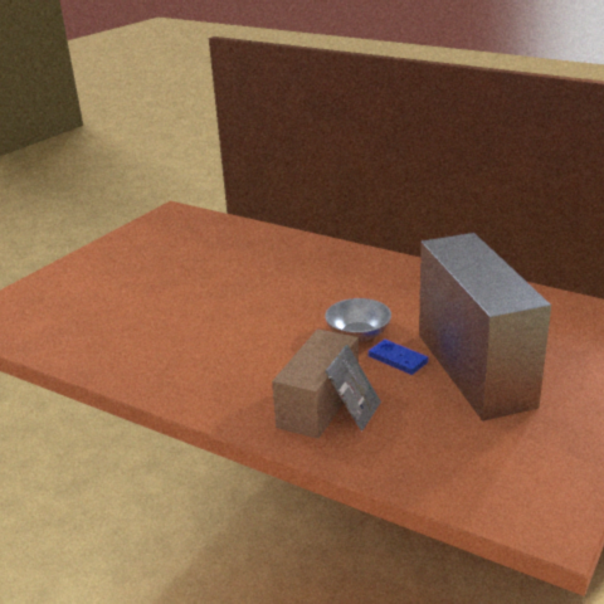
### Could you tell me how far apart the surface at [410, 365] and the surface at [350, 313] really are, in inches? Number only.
6.5

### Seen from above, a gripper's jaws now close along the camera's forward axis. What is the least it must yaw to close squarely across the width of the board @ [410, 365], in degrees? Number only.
42

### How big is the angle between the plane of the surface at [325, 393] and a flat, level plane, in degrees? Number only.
89

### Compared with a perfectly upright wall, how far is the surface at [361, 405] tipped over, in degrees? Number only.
30

